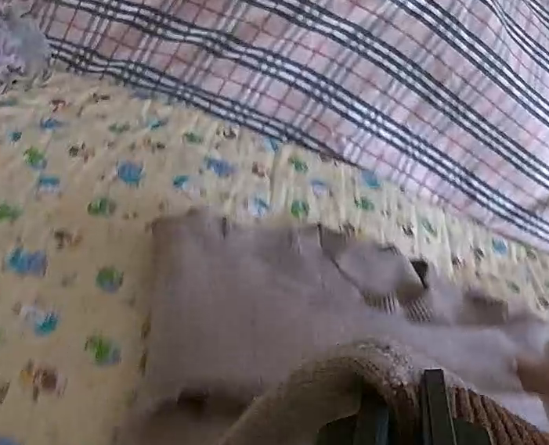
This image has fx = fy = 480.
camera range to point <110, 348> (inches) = 12
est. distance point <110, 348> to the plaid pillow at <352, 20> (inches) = 18
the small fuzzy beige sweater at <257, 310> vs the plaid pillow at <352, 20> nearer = small fuzzy beige sweater
